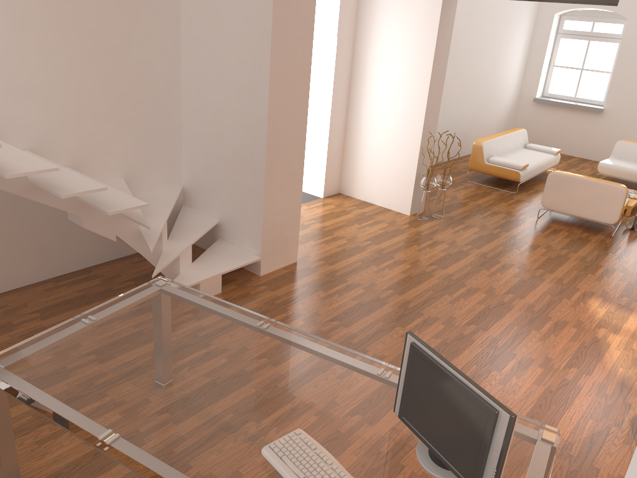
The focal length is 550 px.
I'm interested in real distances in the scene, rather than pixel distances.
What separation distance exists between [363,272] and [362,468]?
332cm

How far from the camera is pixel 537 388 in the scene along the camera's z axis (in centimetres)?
378

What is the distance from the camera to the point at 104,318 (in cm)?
277

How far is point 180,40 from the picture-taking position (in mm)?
4920

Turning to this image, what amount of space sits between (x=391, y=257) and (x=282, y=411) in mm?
3552

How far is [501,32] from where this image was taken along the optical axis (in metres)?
9.91

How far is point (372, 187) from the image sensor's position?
282 inches

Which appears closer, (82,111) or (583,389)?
(583,389)

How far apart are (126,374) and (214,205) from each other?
116 inches

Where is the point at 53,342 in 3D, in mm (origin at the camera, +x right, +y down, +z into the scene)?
(-1224, 476, 2551)

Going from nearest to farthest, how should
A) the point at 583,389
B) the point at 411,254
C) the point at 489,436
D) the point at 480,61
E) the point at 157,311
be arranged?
the point at 489,436
the point at 157,311
the point at 583,389
the point at 411,254
the point at 480,61

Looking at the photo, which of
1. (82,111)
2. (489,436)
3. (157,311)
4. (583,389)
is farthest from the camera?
(82,111)

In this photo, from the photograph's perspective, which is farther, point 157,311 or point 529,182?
point 529,182

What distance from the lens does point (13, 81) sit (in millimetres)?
3975

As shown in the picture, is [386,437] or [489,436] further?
[386,437]

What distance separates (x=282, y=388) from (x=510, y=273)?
3780 millimetres

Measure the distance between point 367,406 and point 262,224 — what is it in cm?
274

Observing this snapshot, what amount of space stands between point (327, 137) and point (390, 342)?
354 cm

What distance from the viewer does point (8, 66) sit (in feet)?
12.8

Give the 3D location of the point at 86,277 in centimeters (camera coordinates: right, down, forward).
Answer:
(-199, 33, 473)

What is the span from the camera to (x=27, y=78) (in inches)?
159

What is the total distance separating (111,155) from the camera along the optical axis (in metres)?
4.74

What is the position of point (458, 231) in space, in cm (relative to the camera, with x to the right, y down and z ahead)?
(166, -8, 651)
